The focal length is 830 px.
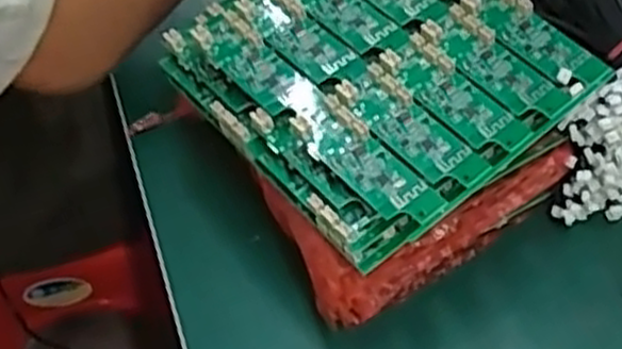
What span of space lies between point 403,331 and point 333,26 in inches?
5.50

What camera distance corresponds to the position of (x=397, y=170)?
32.3cm

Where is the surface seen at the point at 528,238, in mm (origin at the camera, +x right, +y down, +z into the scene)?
(103, 30, 382)

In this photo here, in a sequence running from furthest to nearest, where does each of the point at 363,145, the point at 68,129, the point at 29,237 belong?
the point at 29,237
the point at 68,129
the point at 363,145

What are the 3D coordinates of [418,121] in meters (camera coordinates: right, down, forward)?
(0.044, -0.021, 0.333)

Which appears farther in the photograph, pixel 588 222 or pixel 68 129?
pixel 68 129

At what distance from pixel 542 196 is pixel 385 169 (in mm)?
101

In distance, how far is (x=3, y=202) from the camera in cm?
62.6

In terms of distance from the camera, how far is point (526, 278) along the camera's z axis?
370mm

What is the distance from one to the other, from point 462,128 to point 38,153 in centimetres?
34.3

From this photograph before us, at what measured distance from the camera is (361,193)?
31.7 centimetres

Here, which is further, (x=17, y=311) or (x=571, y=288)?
(x=17, y=311)

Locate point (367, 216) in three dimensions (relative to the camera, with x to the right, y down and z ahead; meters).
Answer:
(0.022, 0.016, 0.322)

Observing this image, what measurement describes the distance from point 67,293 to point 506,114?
22.22 inches

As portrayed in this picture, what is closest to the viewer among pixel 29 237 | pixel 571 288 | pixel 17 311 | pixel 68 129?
pixel 571 288

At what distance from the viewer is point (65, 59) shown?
424mm

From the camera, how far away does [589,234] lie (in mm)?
379

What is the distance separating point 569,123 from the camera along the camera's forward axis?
1.142ft

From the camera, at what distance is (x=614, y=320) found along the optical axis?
0.353 m

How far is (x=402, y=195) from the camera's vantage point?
314 millimetres

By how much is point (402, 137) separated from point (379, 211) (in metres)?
0.034

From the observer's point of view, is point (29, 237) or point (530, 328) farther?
point (29, 237)

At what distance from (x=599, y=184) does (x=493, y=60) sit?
78mm
